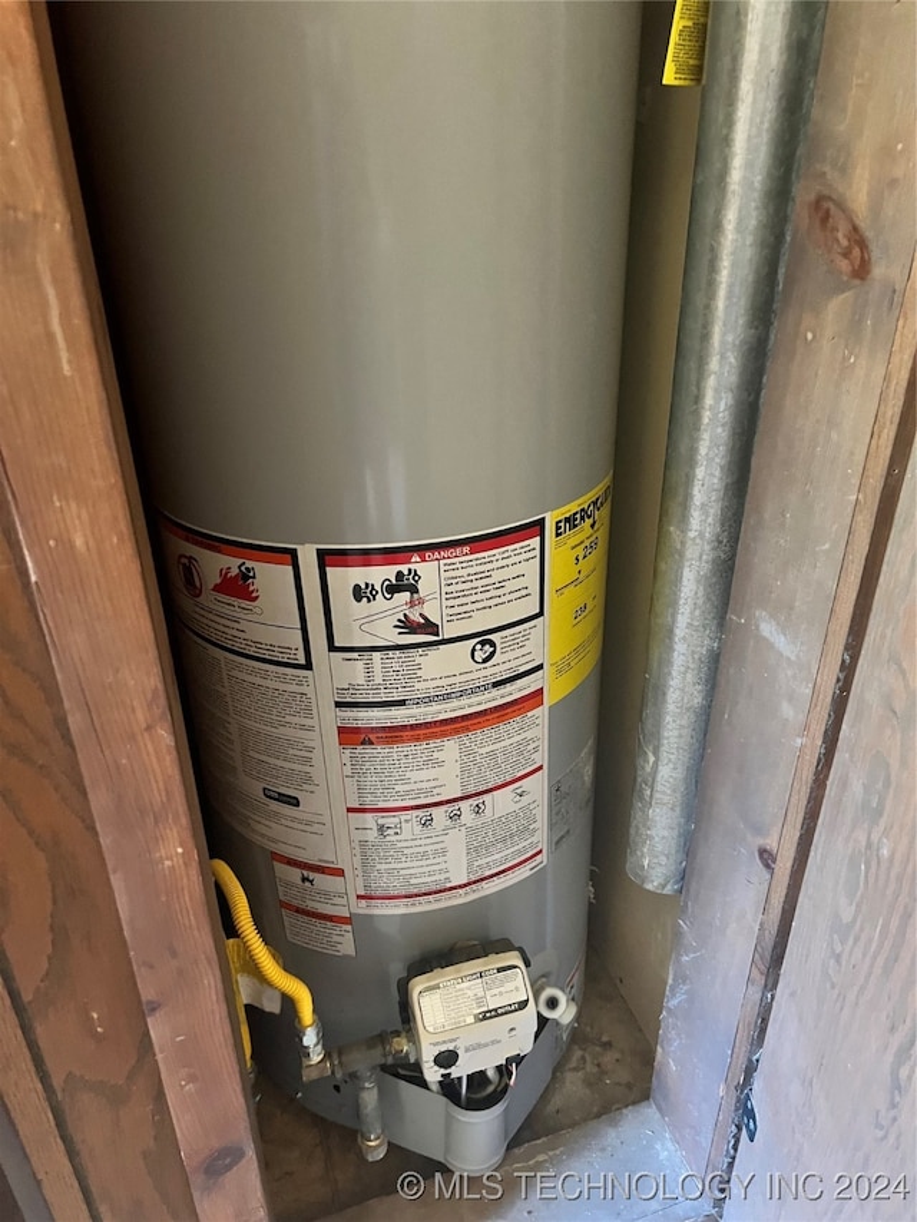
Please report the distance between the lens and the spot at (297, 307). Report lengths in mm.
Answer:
About 863 mm from the camera.
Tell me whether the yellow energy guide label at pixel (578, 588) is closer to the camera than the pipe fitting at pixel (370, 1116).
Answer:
Yep.
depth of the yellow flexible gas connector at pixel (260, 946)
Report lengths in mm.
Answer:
Roughly 1102 mm.
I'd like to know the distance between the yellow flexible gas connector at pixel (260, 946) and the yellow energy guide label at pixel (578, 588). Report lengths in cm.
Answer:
That's roughly 44.4 cm.
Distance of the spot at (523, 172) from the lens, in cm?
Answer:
I'd say 86.1 cm.
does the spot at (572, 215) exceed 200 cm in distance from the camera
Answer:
Nope.
